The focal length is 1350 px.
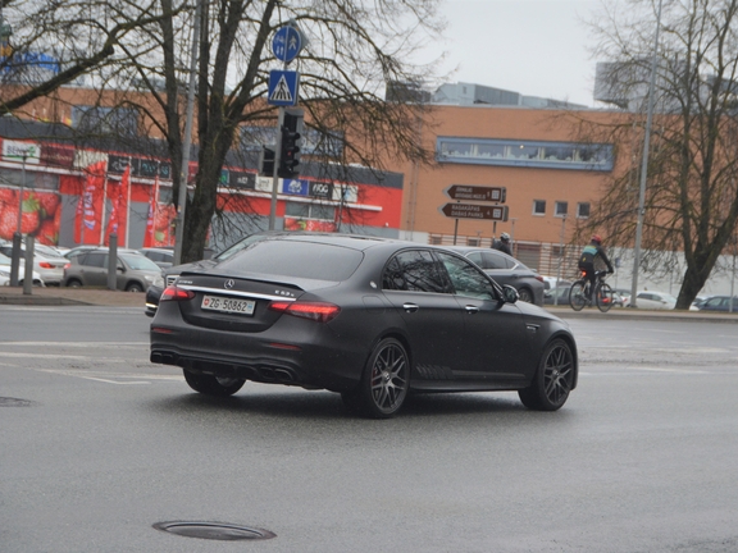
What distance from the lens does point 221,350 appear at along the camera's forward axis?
10.3 metres

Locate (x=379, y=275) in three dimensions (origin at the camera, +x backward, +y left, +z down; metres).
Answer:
(-10.77, -0.09, -0.01)

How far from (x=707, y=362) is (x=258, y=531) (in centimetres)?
1560

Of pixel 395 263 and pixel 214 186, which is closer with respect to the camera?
pixel 395 263

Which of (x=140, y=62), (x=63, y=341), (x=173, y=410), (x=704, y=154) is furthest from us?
(x=704, y=154)

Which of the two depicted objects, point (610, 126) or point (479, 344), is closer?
point (479, 344)

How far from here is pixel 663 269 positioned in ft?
168

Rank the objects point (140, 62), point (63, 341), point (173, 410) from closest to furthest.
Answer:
point (173, 410) → point (63, 341) → point (140, 62)

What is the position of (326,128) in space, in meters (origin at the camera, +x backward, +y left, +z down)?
(-32.69, 1.04, -3.59)

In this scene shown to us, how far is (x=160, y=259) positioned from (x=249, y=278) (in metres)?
43.5

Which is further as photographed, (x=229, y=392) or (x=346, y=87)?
(x=346, y=87)

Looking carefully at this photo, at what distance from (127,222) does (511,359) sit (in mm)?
63493

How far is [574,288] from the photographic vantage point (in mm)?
35318

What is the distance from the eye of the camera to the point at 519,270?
31.8m

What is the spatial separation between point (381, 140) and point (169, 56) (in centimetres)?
544

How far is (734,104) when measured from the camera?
49607mm

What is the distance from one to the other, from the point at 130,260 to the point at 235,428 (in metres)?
32.9

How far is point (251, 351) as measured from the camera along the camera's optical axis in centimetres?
1011

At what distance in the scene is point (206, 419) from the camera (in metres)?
9.84

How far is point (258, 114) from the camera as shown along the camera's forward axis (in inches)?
1308

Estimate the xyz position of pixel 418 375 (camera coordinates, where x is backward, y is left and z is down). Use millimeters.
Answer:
(-11016, -403, 812)

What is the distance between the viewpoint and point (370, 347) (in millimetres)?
10344

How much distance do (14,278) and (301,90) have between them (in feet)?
26.7
